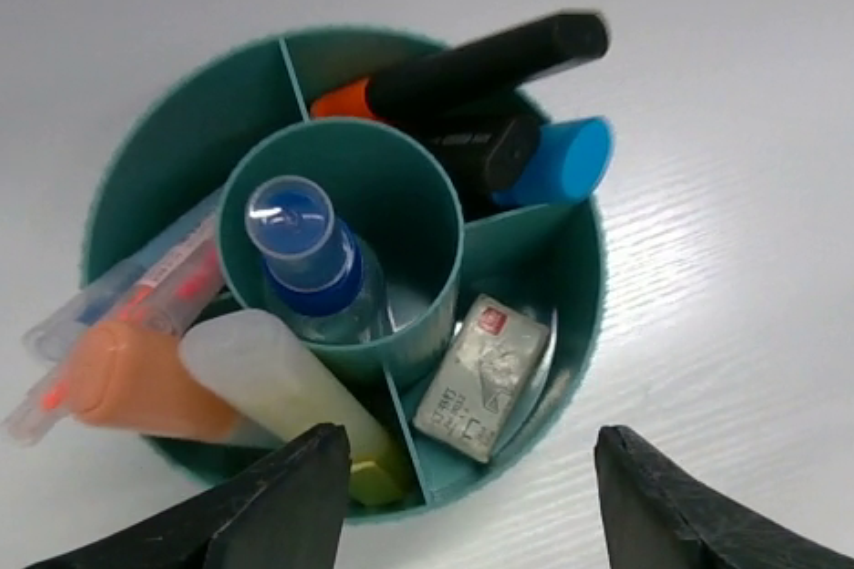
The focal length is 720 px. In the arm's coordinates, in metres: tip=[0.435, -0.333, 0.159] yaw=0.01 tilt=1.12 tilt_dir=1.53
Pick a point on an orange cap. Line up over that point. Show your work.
Orange cap: pixel (130, 382)
Going straight down, the gripper lands at: (452, 473)
Offset right in the picture ~ -0.072 m
Offset up in the picture ~ 0.012 m
Picture right, in the arm's axes = (cos(yaw), sin(yaw)) = (cos(0.01), sin(0.01)) = (1.000, 0.010)
Picture up, in the arm's axes = (-sin(yaw), cos(yaw)) = (-0.010, 1.000)
Move = offset right * picture right + offset up * picture up = -0.072 * (1.000, 0.010) + 0.012 * (-0.010, 1.000) = (-0.072, 0.011) m
New position = tip + move = (0.435, -0.333) + (-0.072, 0.011) = (0.363, -0.322) m
Length of the move = sqrt((-0.072)**2 + 0.011**2) = 0.073 m
Already lined up (within 0.02 m)? 0.073 >= 0.02, so no
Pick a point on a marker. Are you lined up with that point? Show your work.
Marker: pixel (422, 86)
Going straight down, the gripper lands at: (452, 473)
Offset right in the picture ~ -0.012 m
Offset up in the picture ~ 0.101 m
Picture right, in the arm's axes = (cos(yaw), sin(yaw)) = (cos(0.01), sin(0.01)) = (1.000, 0.010)
Picture up, in the arm's axes = (-sin(yaw), cos(yaw)) = (-0.010, 1.000)
Move = offset right * picture right + offset up * picture up = -0.012 * (1.000, 0.010) + 0.101 * (-0.010, 1.000) = (-0.013, 0.101) m
New position = tip + move = (0.435, -0.333) + (-0.013, 0.101) = (0.422, -0.232) m
Length of the move = sqrt((-0.013)**2 + 0.101**2) = 0.102 m
Lined up (within 0.02 m)? 0.102 >= 0.02, so no
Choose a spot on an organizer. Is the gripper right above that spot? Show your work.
Organizer: pixel (230, 126)
Going straight down, the gripper lands at: (452, 473)
Offset right in the picture ~ -0.073 m
Offset up in the picture ~ 0.106 m
Picture right, in the arm's axes = (cos(yaw), sin(yaw)) = (cos(0.01), sin(0.01)) = (1.000, 0.010)
Picture up, in the arm's axes = (-sin(yaw), cos(yaw)) = (-0.010, 1.000)
Move = offset right * picture right + offset up * picture up = -0.073 * (1.000, 0.010) + 0.106 * (-0.010, 1.000) = (-0.074, 0.105) m
New position = tip + move = (0.435, -0.333) + (-0.074, 0.105) = (0.361, -0.228) m
Length of the move = sqrt((-0.074)**2 + 0.105**2) = 0.128 m
Lined up (within 0.02 m)? 0.128 >= 0.02, so no
